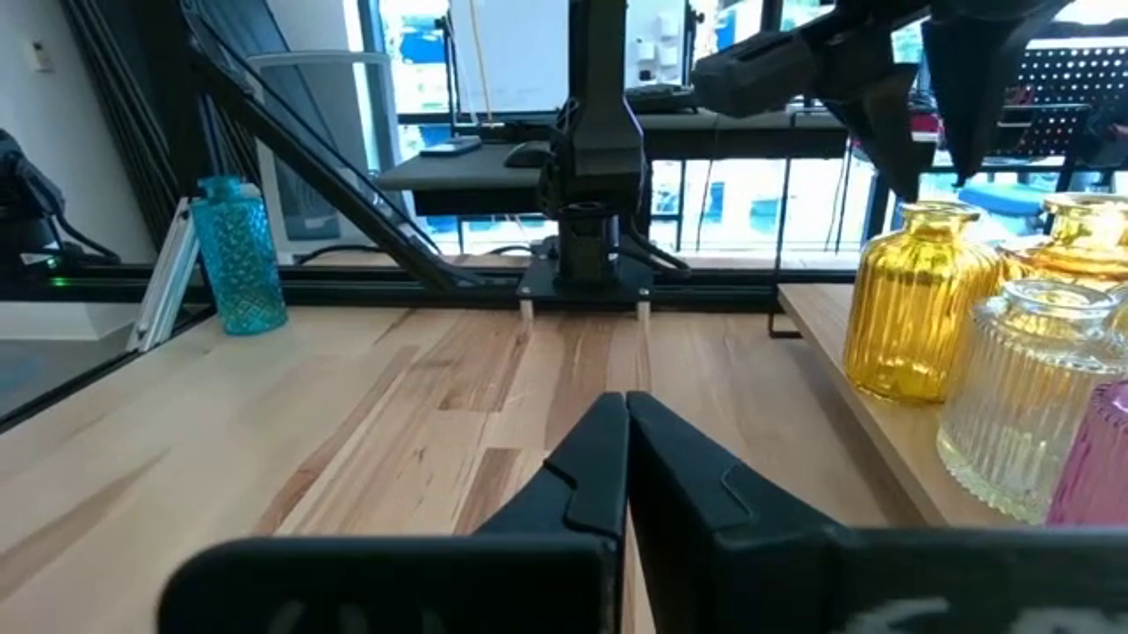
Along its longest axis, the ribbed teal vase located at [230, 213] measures 13.9cm.
